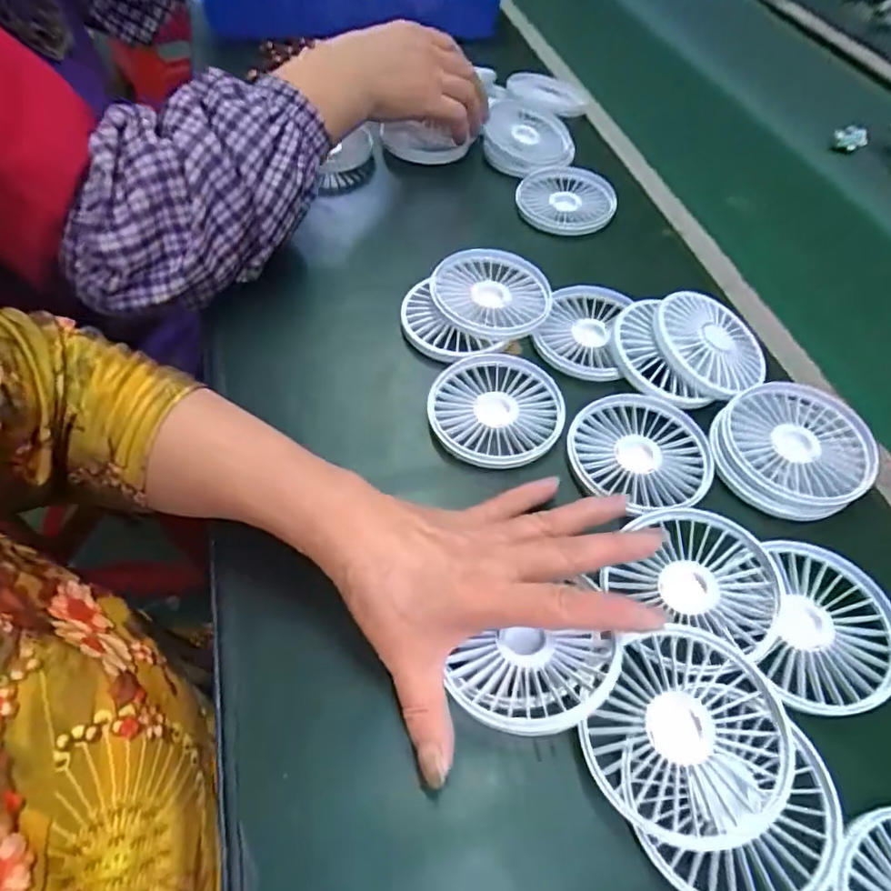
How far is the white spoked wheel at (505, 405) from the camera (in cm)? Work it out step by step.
Endpoints: (427, 412), (565, 412)
True size ≈ 9.3 cm
Size in pixels = 565 - 427 = 138 px
Focal length ≈ 560 px
Distance from the camera = focal length × true size / size in pixels = 560 × 9.3 / 138 = 37.7 cm
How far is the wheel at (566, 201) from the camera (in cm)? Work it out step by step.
Endpoints: (515, 201), (617, 201)
True size ≈ 9.7 cm
Size in pixels = 617 - 515 = 102 px
Distance from the camera = focal length × true size / size in pixels = 560 × 9.7 / 102 = 53.3 cm
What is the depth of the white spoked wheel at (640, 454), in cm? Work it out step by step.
Endpoints: (566, 454), (711, 454)
True size ≈ 9.3 cm
Size in pixels = 711 - 566 = 145 px
Distance from the camera = focal length × true size / size in pixels = 560 × 9.3 / 145 = 35.9 cm
